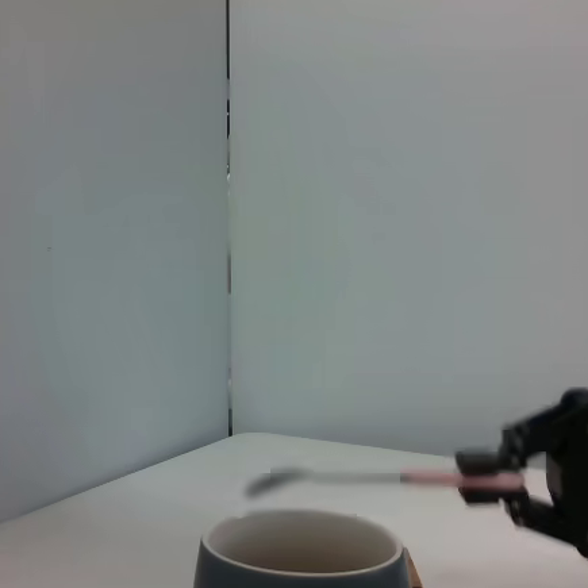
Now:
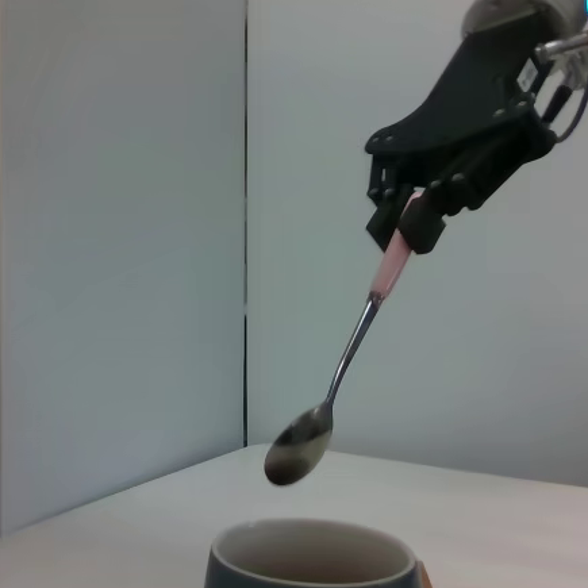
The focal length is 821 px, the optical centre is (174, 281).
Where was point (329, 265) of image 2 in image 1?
[314, 255]
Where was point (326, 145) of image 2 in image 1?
[311, 136]
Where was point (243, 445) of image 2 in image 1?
[229, 433]
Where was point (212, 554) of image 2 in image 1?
[203, 546]
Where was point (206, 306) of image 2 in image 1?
[192, 296]
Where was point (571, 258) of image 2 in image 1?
[552, 248]
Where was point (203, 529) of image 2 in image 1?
[191, 518]
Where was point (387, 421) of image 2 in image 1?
[372, 409]
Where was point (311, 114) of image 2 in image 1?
[296, 104]
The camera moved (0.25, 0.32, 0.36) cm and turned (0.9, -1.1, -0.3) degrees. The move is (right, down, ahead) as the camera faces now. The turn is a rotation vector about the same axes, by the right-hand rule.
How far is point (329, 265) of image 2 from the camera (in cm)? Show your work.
Match in image 1: (314, 255)
Lens distortion: small
Corrected for the turn = (314, 255) rotated by (-0.9, 1.1, 0.3) degrees = (330, 269)
Shift in y = 269 - 265 = 4 px, too small to triangulate
Estimated depth ≈ 88.4 cm
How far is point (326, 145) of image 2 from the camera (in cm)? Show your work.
Match in image 1: (311, 136)
Lens distortion: small
Corrected for the turn = (311, 136) rotated by (-0.9, 1.1, 0.3) degrees = (328, 150)
Shift in y = 150 - 145 = 5 px, too small to triangulate
Estimated depth ≈ 88.1 cm
